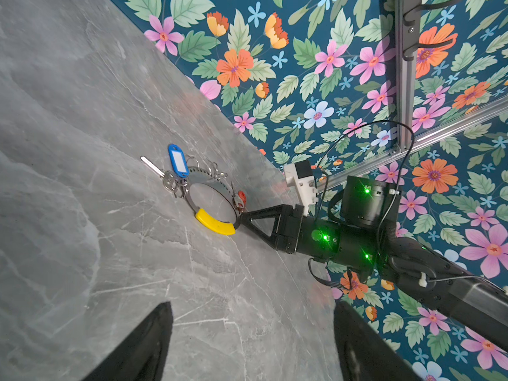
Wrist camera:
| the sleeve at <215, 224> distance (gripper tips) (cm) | 22 |
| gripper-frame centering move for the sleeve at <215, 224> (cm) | 5 to the left; 9 down |
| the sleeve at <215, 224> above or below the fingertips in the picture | above |
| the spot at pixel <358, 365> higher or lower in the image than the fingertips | lower |
